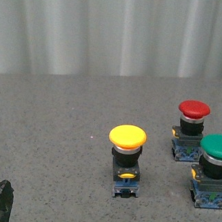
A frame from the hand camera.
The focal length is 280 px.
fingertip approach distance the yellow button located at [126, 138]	16 cm.
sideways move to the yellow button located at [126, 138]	2 cm right.
